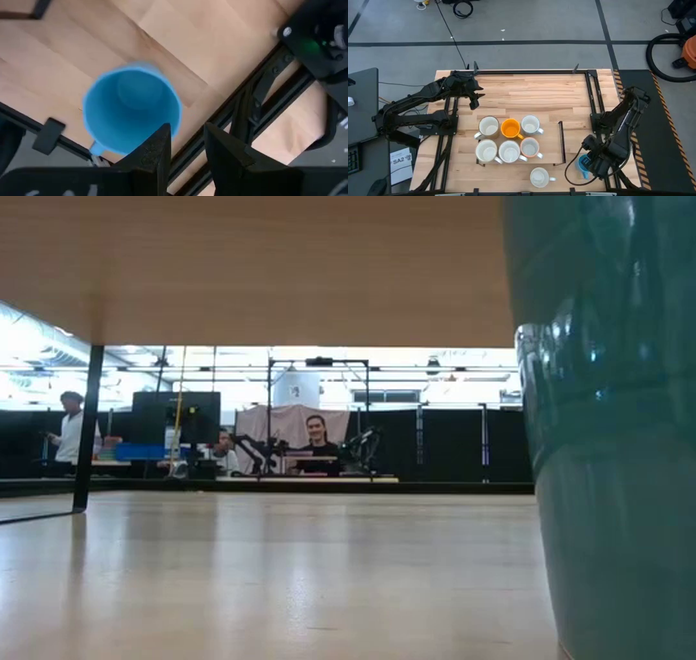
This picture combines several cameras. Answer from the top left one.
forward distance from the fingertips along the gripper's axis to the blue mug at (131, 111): 129 millimetres
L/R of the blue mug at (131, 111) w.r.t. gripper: Left
